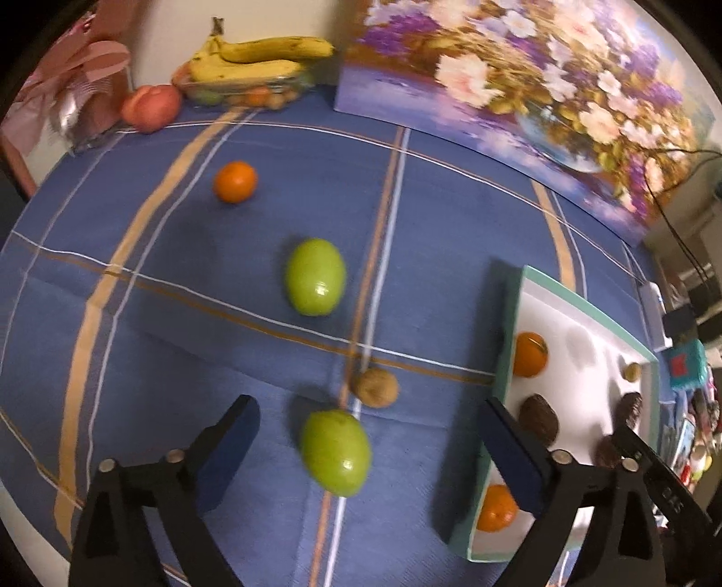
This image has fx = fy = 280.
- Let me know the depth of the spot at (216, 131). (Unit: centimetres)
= 24.2
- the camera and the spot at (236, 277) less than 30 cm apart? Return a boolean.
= true
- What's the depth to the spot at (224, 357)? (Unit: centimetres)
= 16.5
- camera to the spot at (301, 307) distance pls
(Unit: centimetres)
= 17.0
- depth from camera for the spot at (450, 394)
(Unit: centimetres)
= 18.5
